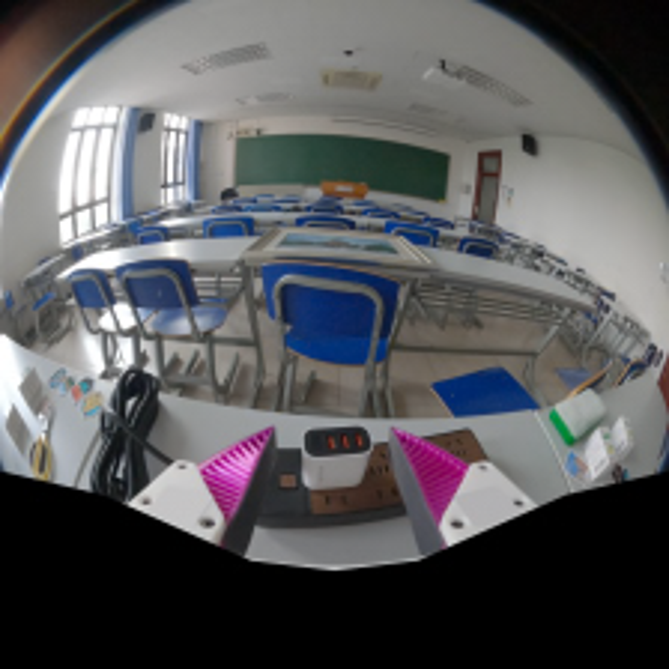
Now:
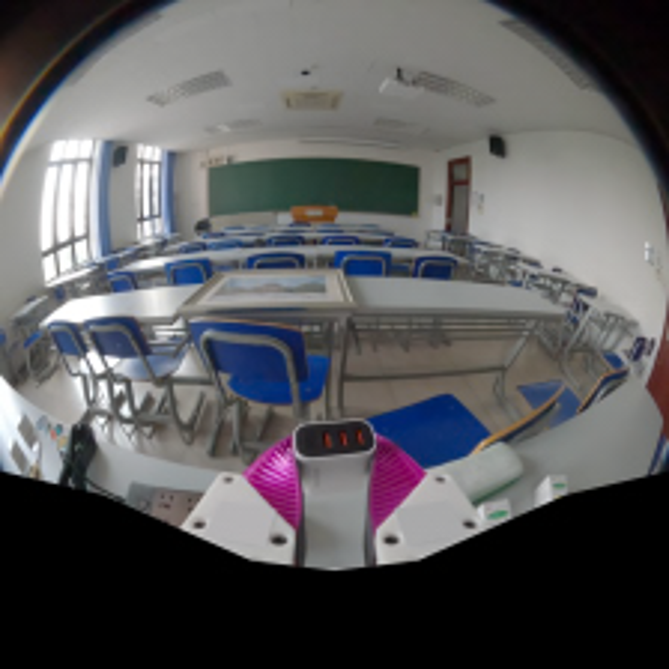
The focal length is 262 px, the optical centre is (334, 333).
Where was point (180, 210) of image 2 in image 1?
[205, 179]
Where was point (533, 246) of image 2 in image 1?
[557, 244]
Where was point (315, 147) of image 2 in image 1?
[347, 126]
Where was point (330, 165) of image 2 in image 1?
[361, 144]
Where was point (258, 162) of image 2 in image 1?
[288, 136]
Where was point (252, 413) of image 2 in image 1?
[296, 378]
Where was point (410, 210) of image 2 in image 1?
[438, 196]
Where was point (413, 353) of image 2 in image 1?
[448, 332]
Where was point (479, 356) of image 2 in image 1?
[508, 342]
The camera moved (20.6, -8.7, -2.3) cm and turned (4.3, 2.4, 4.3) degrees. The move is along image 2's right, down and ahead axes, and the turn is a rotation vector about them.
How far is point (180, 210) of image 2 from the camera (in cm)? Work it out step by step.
In image 1: (205, 179)
Lens distortion: too large to triangulate
Depth by eye ≈ 547.2 cm
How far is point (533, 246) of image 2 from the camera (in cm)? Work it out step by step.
In image 1: (557, 244)
Lens distortion: too large to triangulate
Depth by eye ≈ 307.1 cm
